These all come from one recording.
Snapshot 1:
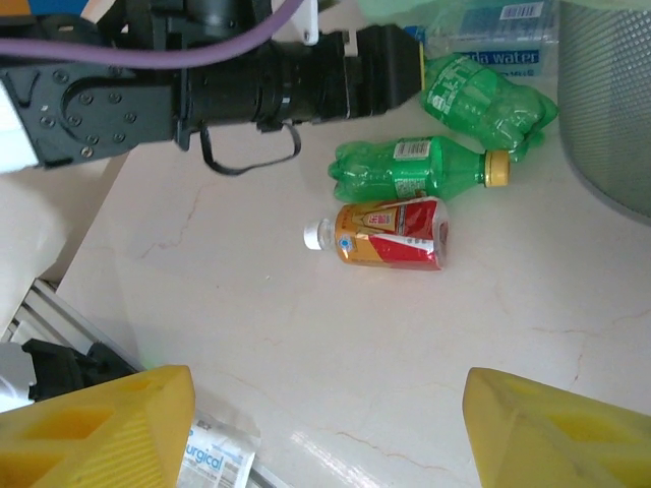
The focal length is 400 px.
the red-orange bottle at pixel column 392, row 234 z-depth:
334mm.
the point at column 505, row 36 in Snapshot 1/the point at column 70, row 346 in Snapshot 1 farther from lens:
The point at column 70, row 346 in Snapshot 1.
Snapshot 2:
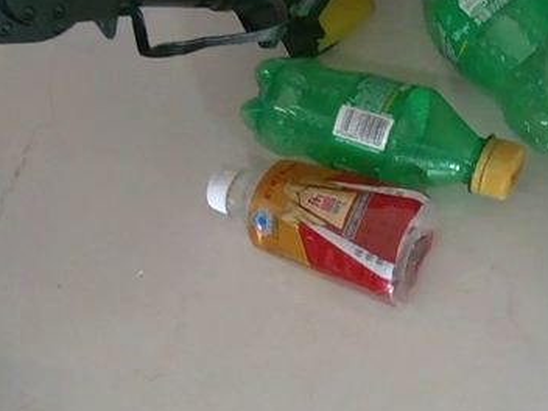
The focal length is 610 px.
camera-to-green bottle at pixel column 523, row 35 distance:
337mm.
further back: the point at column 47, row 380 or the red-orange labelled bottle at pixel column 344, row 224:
The point at column 47, row 380.
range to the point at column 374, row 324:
356mm.
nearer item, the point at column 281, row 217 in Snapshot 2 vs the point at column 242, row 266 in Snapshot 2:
The point at column 281, row 217 in Snapshot 2.
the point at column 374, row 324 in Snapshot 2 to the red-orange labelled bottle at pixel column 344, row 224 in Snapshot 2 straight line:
71mm.
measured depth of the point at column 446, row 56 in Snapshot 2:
385mm.
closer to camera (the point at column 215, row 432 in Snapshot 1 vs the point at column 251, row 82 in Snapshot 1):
The point at column 251, row 82 in Snapshot 1.
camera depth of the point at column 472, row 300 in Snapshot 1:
345mm.
